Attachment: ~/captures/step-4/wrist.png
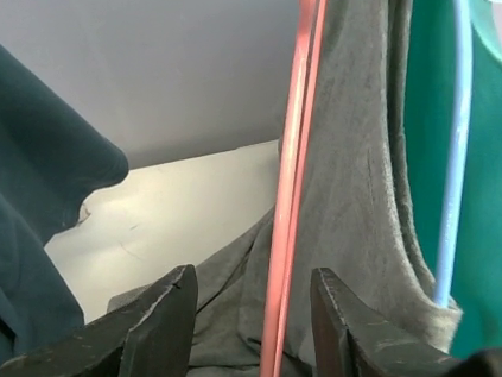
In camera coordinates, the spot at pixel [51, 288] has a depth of 0.351 meters.
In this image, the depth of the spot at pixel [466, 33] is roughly 0.170 meters.
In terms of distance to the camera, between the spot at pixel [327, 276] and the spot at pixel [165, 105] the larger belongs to the spot at pixel [165, 105].
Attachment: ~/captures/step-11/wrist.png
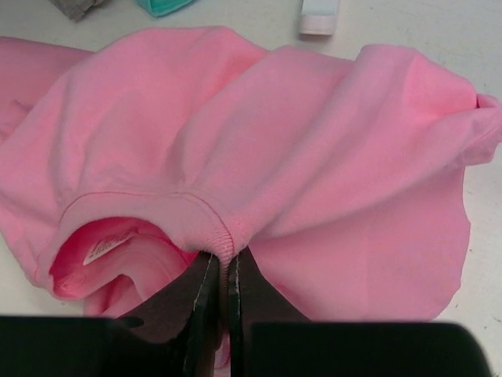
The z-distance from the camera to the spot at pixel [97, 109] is 0.217 meters.
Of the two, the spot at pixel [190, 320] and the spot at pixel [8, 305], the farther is the spot at pixel [8, 305].
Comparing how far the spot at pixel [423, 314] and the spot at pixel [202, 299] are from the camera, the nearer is the spot at pixel [202, 299].
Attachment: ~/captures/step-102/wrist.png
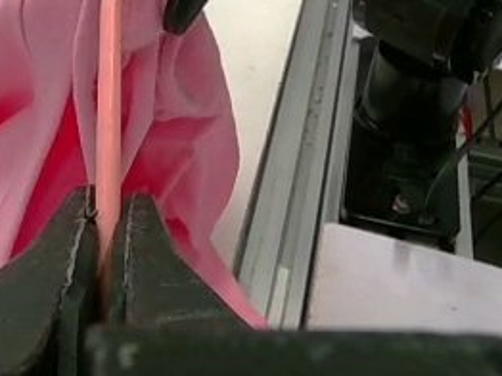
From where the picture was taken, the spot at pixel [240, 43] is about 0.601 meters away.
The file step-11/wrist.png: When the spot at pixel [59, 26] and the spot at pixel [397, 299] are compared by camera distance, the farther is the spot at pixel [59, 26].
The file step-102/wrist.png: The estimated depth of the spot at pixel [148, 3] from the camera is 0.184 meters.
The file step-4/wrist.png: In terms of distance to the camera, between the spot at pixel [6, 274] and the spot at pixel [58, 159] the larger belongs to the spot at pixel [58, 159].
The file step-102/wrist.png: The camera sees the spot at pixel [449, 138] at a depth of 0.522 meters.
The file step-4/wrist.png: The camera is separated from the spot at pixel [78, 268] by 0.529 meters.
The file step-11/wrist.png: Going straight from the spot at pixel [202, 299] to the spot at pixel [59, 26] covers 0.373 meters.
